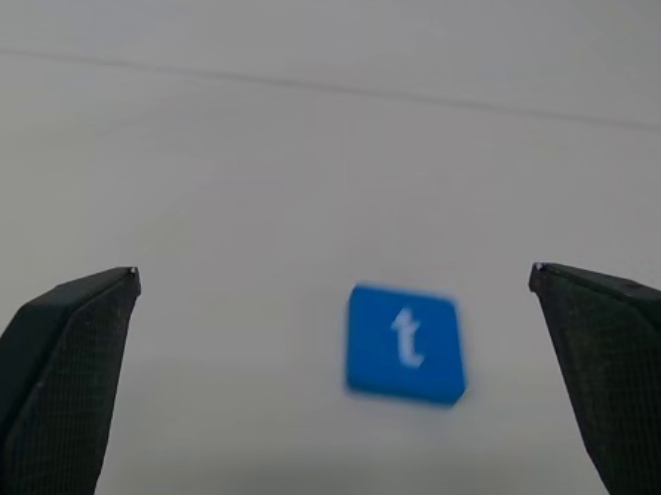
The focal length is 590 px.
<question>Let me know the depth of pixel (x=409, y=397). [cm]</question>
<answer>15.4</answer>
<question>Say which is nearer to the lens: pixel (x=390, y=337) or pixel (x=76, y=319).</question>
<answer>pixel (x=76, y=319)</answer>
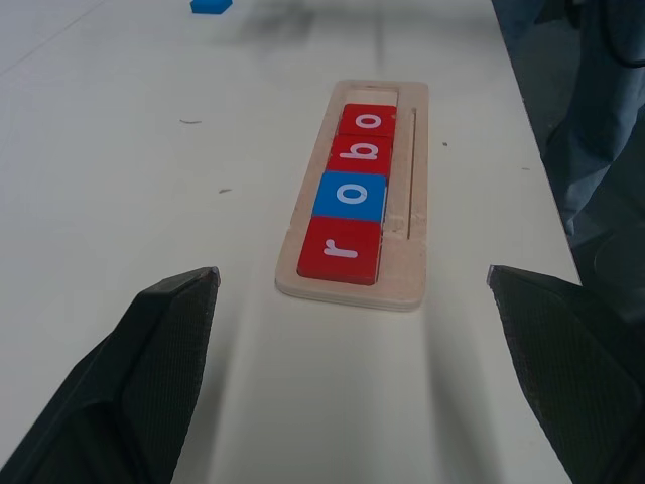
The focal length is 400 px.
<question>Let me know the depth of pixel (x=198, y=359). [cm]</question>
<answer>8.7</answer>
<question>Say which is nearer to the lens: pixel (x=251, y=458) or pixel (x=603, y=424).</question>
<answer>pixel (x=603, y=424)</answer>
